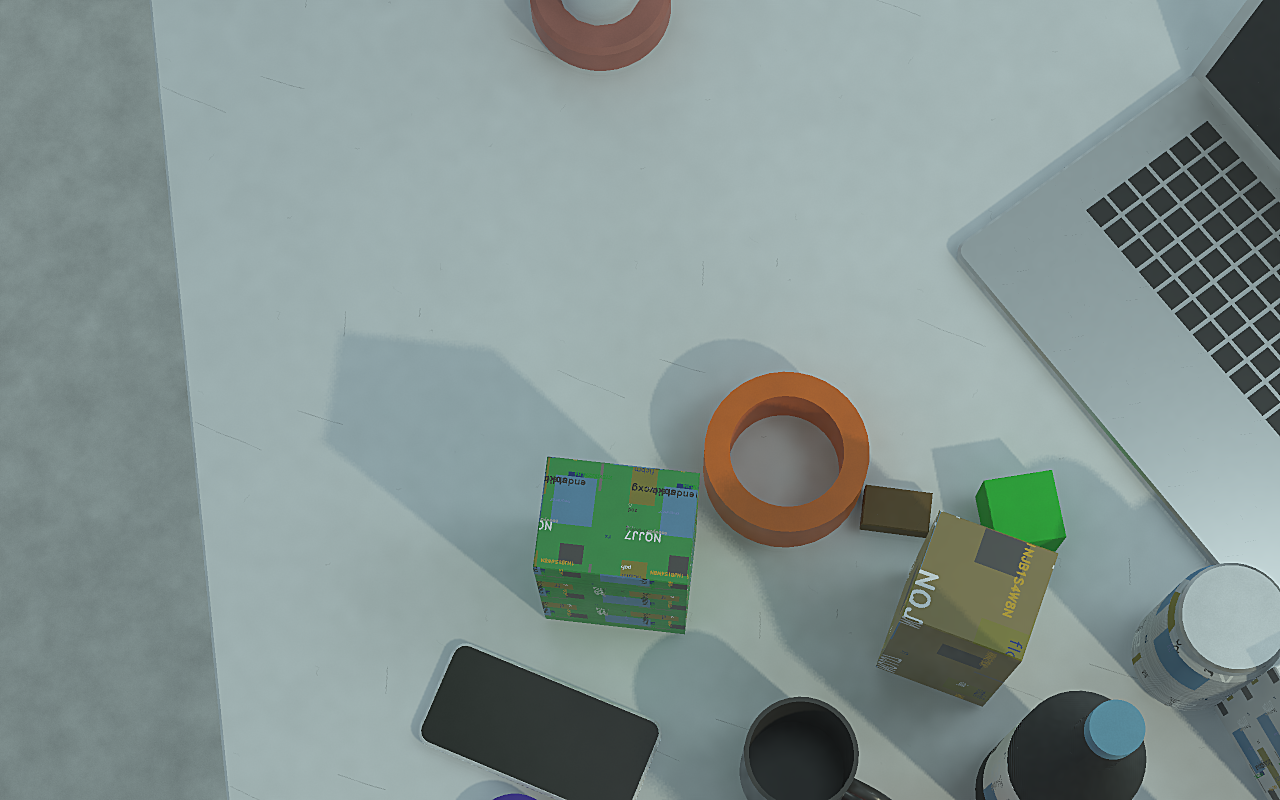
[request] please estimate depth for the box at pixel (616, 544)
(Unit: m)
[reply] 1.44
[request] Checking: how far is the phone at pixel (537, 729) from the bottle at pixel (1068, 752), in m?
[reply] 0.39
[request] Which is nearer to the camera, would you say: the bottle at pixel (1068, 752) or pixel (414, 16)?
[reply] bottle at pixel (1068, 752)
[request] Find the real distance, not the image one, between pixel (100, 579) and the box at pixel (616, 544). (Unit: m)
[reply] 1.25
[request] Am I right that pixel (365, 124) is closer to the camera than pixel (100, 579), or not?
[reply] yep
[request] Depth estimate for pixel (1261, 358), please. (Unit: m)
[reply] 1.63
